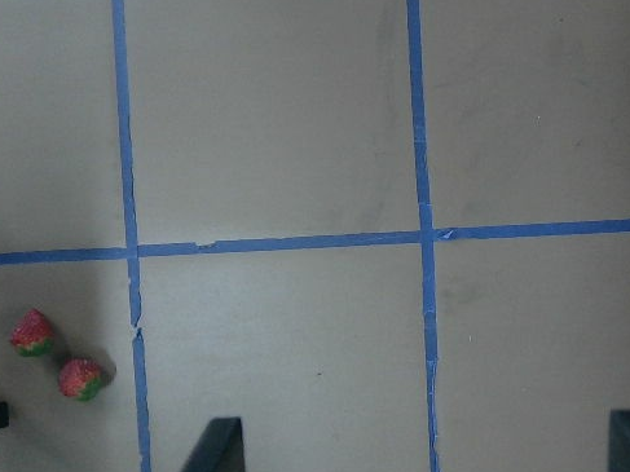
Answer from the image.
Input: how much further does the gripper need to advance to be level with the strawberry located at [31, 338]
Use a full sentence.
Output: Measured along the approach axis, the fingertips are short of the strawberry located at [31, 338] by 30.7 centimeters.
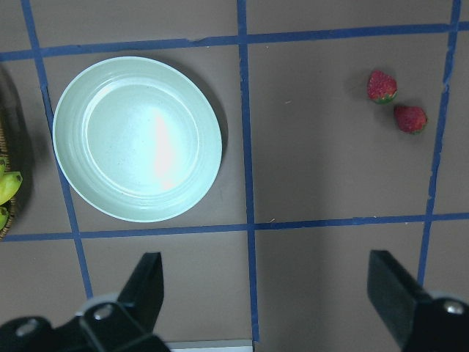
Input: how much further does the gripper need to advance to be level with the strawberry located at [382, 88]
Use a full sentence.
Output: Measured along the approach axis, the fingertips are short of the strawberry located at [382, 88] by 24.7 centimeters.
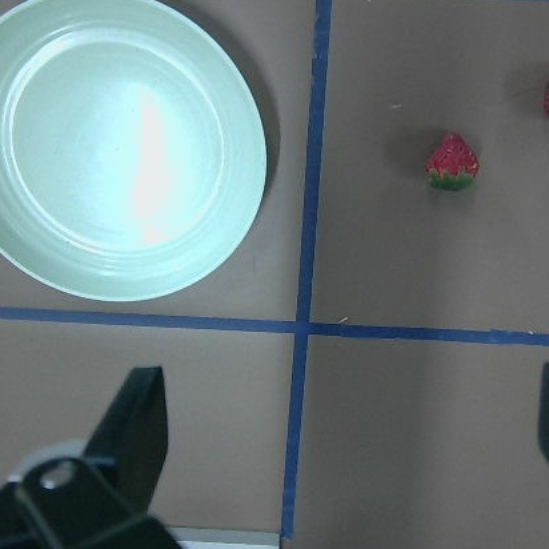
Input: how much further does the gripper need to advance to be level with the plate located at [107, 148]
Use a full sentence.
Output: Measured along the approach axis, the fingertips are short of the plate located at [107, 148] by 25.7 centimeters.
